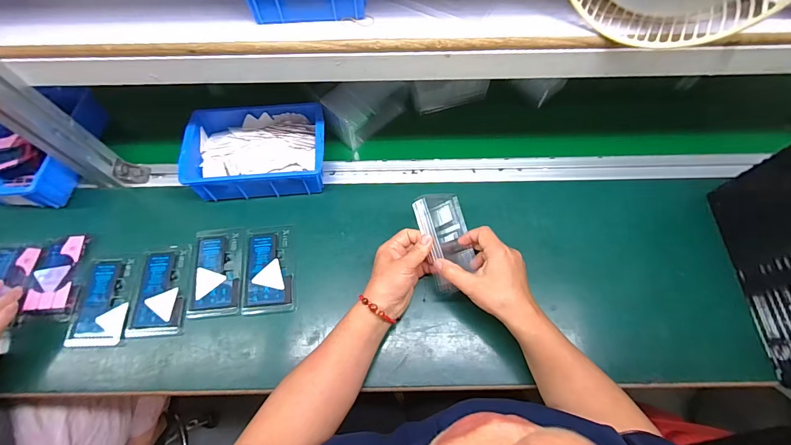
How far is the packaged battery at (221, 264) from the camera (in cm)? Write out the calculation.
Edge pixels: (218, 230), (211, 317)
Real size ≈ 12.4 cm
Size in the image = √((218 - 211)² + (317 - 230)²) = 87 px
Focal length ≈ 370 px
Depth = focal length × real size / size in the image = 370 × 12.4 / 87 = 52.7 cm
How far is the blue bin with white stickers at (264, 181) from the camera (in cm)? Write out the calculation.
Edge pixels: (178, 158), (324, 149)
Real size ≈ 23.0 cm
Size in the image = √((324 - 178)² + (158 - 149)²) = 146 px
Depth = focal length × real size / size in the image = 370 × 23.0 / 146 = 58.3 cm
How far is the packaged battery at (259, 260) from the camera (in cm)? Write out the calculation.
Edge pixels: (263, 228), (267, 313)
Real size ≈ 12.0 cm
Size in the image = √((267 - 263)² + (313 - 228)²) = 85 px
Depth = focal length × real size / size in the image = 370 × 12.0 / 85 = 52.2 cm
